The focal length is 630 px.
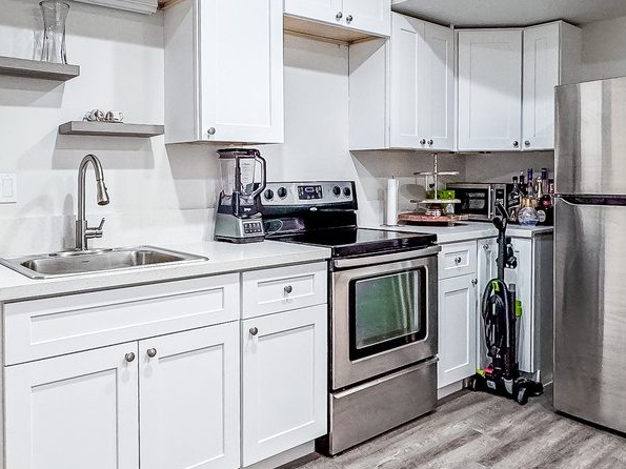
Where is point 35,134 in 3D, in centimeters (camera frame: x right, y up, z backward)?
(-107, 39, -242)

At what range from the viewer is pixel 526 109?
3.85 meters

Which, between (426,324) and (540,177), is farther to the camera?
(540,177)

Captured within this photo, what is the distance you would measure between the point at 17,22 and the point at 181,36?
0.64 m

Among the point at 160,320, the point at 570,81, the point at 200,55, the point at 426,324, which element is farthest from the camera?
the point at 570,81

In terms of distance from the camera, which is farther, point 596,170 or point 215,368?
point 596,170

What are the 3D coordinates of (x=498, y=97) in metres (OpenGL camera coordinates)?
(1.13, 0.84, -3.88)

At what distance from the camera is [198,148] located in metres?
2.94

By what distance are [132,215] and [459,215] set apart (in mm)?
2285

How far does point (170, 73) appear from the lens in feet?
9.01

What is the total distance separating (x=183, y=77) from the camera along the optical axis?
2.67 metres

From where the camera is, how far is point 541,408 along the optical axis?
10.9 ft

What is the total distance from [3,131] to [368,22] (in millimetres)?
1895

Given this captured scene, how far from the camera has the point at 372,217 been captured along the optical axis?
3.83 metres

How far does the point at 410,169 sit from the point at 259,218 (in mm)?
1432

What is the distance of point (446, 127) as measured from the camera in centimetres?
384

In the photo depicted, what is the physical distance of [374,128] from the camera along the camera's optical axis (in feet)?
11.7

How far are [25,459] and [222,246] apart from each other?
1200 mm

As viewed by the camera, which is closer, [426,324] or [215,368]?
[215,368]

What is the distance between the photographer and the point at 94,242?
2552 mm

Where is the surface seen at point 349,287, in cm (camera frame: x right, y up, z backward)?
(16, -23, -273)

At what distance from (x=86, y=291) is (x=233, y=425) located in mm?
791

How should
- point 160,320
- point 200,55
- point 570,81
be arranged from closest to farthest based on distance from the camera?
point 160,320
point 200,55
point 570,81
